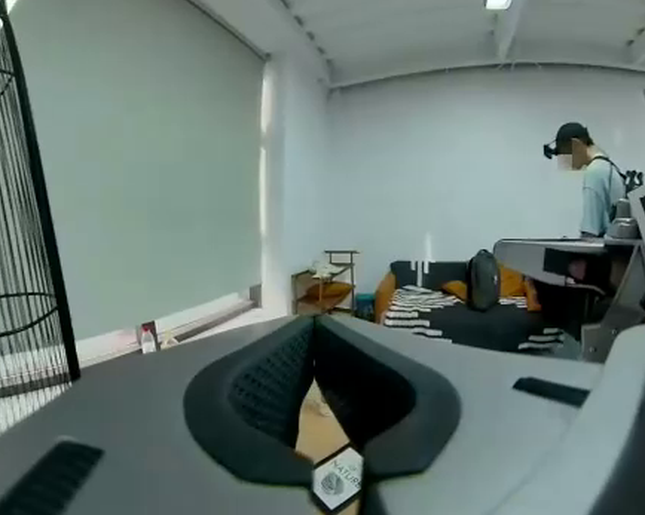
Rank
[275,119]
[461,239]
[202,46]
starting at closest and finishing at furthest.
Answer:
1. [202,46]
2. [275,119]
3. [461,239]

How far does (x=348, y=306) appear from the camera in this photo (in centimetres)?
286.7

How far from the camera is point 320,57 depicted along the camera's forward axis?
6.577 ft

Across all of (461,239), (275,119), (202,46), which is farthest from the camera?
(461,239)

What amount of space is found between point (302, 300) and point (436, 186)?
1.975m

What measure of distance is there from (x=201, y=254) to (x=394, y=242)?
2.132 m

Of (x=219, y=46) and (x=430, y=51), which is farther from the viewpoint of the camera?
(x=430, y=51)

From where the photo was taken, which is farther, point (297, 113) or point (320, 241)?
point (320, 241)

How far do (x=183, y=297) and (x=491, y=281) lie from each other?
249.0cm

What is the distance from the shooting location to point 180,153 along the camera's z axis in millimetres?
1180

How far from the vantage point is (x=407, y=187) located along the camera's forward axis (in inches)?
99.60

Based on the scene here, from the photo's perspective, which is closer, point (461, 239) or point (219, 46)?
point (219, 46)

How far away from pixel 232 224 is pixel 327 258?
136.3 cm

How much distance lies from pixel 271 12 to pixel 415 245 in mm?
2852

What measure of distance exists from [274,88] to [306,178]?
0.983 meters

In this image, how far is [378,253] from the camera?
9.173 feet

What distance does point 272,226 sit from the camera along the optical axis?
76.18 inches

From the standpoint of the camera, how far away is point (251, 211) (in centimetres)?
186.3

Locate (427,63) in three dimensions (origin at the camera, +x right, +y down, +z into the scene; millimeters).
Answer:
(1355, -2334, 1977)

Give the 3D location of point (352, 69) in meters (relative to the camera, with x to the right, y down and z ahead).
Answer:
(0.436, -2.475, 2.304)

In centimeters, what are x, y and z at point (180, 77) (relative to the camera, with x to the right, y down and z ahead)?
(-96.5, -115.5, 102.7)

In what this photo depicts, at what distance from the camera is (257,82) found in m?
1.684

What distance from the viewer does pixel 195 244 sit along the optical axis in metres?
1.389
